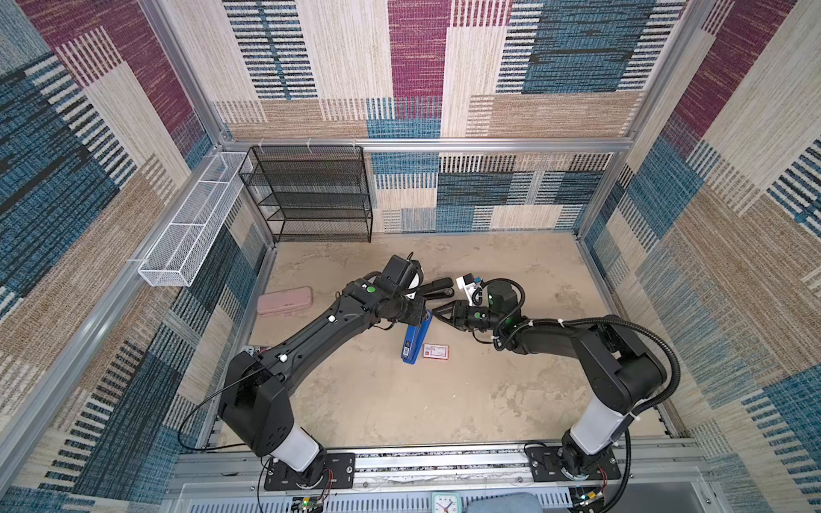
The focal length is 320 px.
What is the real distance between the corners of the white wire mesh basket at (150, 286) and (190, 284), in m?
0.075
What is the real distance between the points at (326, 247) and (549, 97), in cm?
85.8
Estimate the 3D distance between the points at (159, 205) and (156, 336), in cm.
29.2
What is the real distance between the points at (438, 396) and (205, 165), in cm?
87.9
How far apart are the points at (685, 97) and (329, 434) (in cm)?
120.7
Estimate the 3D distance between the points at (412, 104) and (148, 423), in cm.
98.1
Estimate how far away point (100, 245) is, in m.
0.588
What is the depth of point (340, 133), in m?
0.959
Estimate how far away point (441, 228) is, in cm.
126.5
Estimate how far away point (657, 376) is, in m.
0.495
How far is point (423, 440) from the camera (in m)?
0.791
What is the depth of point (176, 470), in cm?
75.8
